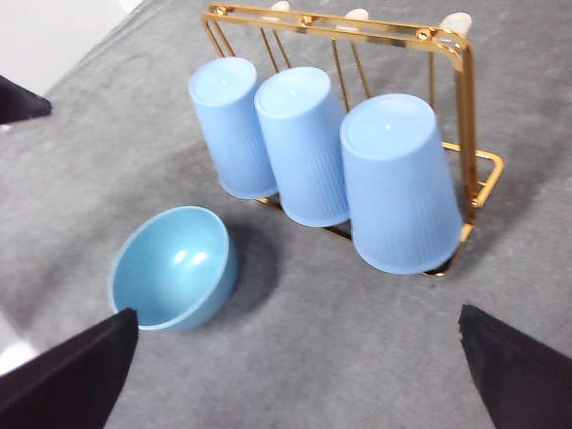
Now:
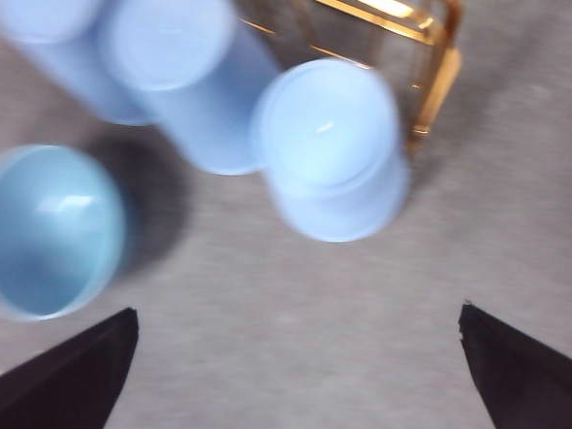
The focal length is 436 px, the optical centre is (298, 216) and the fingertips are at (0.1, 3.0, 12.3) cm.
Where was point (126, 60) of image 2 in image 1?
[262, 104]
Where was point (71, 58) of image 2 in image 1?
[226, 121]
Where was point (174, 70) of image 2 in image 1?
[289, 108]
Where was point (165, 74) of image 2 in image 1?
[283, 109]
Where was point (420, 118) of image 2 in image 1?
[472, 190]
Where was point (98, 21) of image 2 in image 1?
[249, 95]
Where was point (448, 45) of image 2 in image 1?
[471, 77]
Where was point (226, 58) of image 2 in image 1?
[322, 105]
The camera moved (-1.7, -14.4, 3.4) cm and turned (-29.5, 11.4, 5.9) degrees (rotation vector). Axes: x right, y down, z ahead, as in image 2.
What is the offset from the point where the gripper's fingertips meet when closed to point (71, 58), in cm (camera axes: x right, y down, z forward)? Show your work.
Match in image 1: (226, 121)
Lens distortion: small
Without the rotation = (226, 121) rotated by (29.5, -11.4, -5.9) degrees = (63, -175)
Shift in y = -175 - 58 = -233 px
Pixels from centre = -175 - 216 = -391 px
Depth = (focal length · move down - pixels from centre · move ahead) / shift = (436 · (-14.4) - (-391) · 3.4) / (-233) = (-6278.4 - (-1329.4)) / (-233) = -4949 / (-233) = 21.2 cm
Right of the camera = (x - centre x) · depth / focal length = (71 - 298) · 21.2 / 436 = -11.0 cm
Down from the camera = (y - centre y) · depth / focal length = (58 - 216) · 21.2 / 436 = -7.7 cm
Offset = (right, down, depth) - fingertips = (-11.0, -7.7, 21.2) - (0.1, 3.0, 12.3) = (-11.1, -10.7, 8.9) cm
If I closed now, would that point be between the fingertips? no
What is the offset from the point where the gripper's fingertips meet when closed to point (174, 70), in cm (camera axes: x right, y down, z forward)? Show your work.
Match in image 1: (289, 108)
Lens distortion: small
Without the rotation = (289, 108) rotated by (29.5, -11.4, -5.9) degrees = (150, -199)
Shift in y = -199 - 70 = -269 px
Pixels from centre = -199 - 216 = -415 px
Depth = (focal length · move down - pixels from centre · move ahead) / shift = (436 · (-14.4) - (-415) · 3.4) / (-269) = (-6278.4 - (-1411)) / (-269) = -4867.4 / (-269) = 18.1 cm
Right of the camera = (x - centre x) · depth / focal length = (174 - 298) · 18.1 / 436 = -5.1 cm
Down from the camera = (y - centre y) · depth / focal length = (70 - 216) · 18.1 / 436 = -6.1 cm
Offset = (right, down, depth) - fingertips = (-5.1, -6.1, 18.1) - (0.1, 3.0, 12.3) = (-5.2, -9.1, 5.8) cm
If I closed now, would that point be between the fingertips? no
